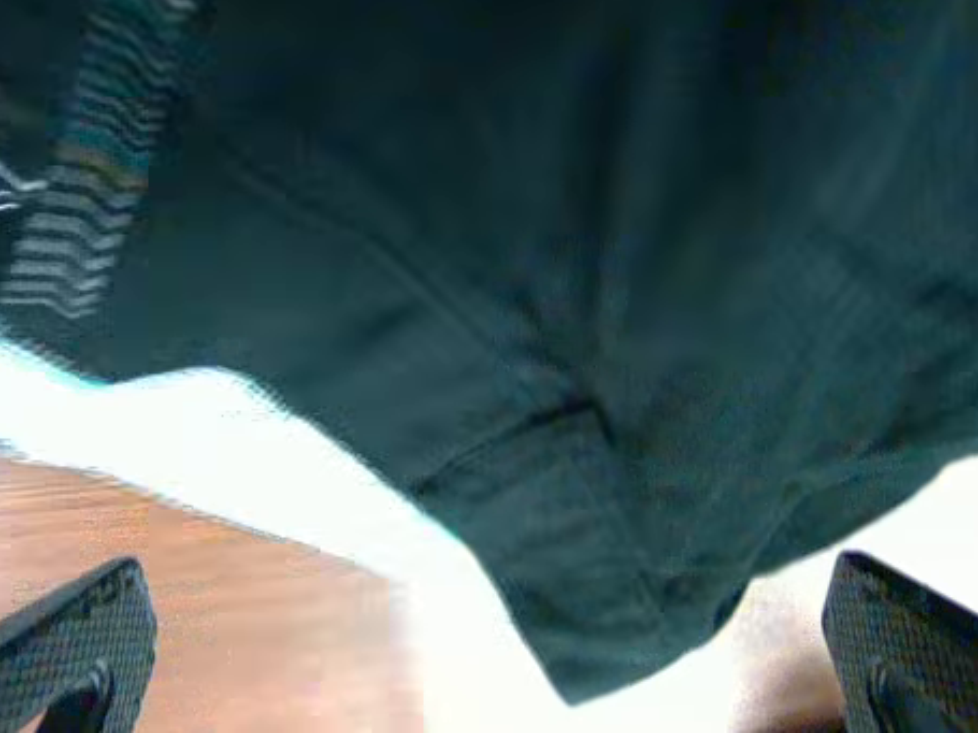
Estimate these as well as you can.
**Horizontal and vertical move so the jaws point at the black garment located at column 676, row 239?**
Right 3.8 cm; up 2.9 cm

**What forward distance along the approach axis separates the fingertips from the black garment located at column 676, row 239?**
6.9 cm

